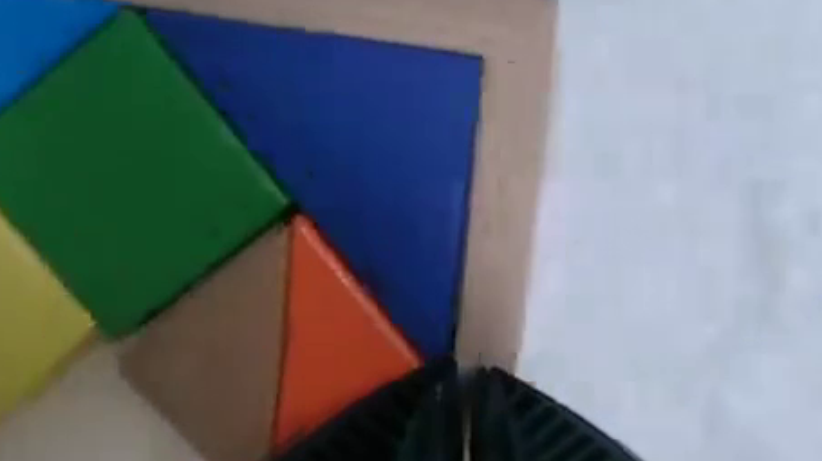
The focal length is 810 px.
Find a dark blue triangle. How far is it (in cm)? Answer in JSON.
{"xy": [360, 125], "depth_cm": 11.6}
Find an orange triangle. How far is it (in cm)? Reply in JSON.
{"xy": [344, 348], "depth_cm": 12.0}
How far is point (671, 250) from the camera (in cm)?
12.9
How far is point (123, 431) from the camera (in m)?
0.131
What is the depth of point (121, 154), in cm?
11.7
